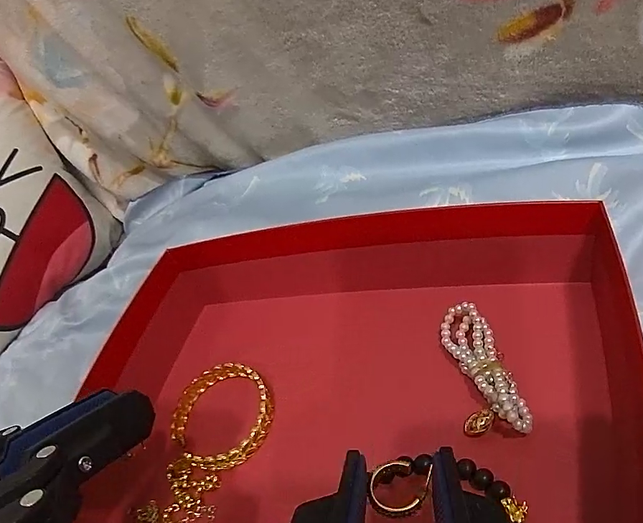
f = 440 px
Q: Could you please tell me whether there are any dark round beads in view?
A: Yes, there are.
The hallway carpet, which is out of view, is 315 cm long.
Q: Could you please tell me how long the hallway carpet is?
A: The hallway carpet is 315 cm long.
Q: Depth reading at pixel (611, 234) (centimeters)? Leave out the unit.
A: 14.7
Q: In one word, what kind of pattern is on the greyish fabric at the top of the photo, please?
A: Floral
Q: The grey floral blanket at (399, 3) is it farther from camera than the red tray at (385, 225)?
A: Yes.
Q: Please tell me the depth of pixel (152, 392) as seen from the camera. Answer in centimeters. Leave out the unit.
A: 23.7
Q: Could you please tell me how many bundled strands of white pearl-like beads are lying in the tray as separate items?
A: There is one bundled pearl-like item in the tray.
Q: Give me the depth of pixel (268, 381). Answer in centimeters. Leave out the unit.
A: 21.9
